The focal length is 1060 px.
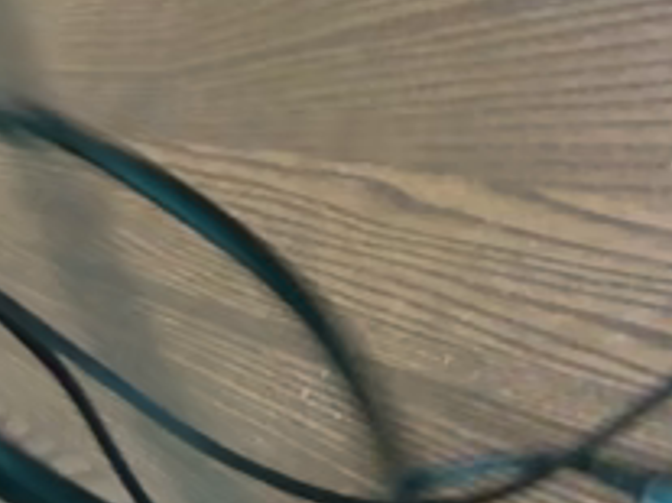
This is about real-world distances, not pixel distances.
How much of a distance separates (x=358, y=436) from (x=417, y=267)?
0.214ft

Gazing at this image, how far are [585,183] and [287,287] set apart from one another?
0.126m

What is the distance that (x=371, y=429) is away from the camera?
38.7 cm

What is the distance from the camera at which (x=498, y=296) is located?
0.377 metres

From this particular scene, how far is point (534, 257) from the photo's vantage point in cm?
37.5

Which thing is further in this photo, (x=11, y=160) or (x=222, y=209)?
(x=11, y=160)

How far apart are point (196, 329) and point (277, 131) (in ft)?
0.319

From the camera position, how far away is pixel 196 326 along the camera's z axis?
0.473 meters

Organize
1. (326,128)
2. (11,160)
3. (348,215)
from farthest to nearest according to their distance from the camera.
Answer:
(11,160), (326,128), (348,215)

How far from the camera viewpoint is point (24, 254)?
60.2cm

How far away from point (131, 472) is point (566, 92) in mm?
234

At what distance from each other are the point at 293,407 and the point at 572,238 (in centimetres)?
11.9

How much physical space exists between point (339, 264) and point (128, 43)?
0.259 metres

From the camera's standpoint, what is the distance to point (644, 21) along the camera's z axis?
1.269 feet

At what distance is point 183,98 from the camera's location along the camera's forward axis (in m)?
0.554

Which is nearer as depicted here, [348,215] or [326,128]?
[348,215]

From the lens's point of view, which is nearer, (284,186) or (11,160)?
(284,186)

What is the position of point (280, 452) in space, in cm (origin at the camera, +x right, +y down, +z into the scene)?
(-2.2, 7.7, 40.9)

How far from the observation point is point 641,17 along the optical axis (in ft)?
1.275

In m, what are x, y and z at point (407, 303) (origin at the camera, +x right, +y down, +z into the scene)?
(0.024, 0.019, 0.401)

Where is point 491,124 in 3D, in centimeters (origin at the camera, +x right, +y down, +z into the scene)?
(5.3, -4.6, 41.0)

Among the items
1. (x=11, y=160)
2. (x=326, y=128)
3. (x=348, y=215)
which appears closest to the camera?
(x=348, y=215)

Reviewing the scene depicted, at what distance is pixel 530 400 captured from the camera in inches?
13.89
